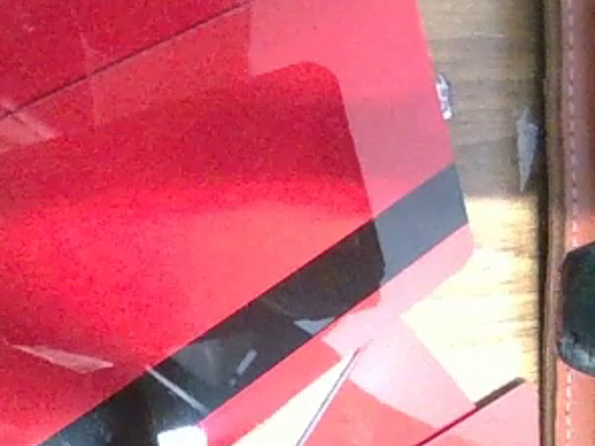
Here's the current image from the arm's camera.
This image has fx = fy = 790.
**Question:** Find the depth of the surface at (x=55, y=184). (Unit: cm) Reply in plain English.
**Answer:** The distance between the lens and the surface at (x=55, y=184) is 9.0 centimetres.

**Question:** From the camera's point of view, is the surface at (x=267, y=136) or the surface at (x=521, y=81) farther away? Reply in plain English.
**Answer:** Comparing the surface at (x=521, y=81) with the surface at (x=267, y=136), the object at greater depth is the surface at (x=521, y=81).

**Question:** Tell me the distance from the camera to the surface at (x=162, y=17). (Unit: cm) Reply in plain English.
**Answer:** The distance between the lens and the surface at (x=162, y=17) is 9.8 centimetres.

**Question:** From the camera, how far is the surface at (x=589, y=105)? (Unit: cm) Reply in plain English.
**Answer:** The range from the camera to the surface at (x=589, y=105) is 14.9 centimetres.

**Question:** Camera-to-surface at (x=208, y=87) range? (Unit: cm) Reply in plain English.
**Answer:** In camera coordinates, the surface at (x=208, y=87) has a depth of 10.3 centimetres.

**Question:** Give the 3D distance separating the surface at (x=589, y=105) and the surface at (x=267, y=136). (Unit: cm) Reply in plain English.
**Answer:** The distance from the surface at (x=589, y=105) to the surface at (x=267, y=136) is 6.8 centimetres.

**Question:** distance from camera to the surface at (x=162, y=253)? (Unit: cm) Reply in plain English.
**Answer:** Seen from the camera, the surface at (x=162, y=253) lies at a depth of 10.0 centimetres.

